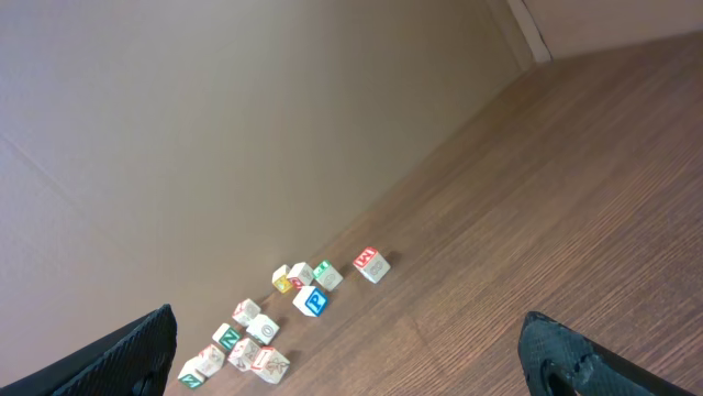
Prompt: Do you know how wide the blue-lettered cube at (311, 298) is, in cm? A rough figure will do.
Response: About 4 cm

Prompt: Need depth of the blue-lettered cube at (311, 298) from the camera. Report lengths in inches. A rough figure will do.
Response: About 19 in

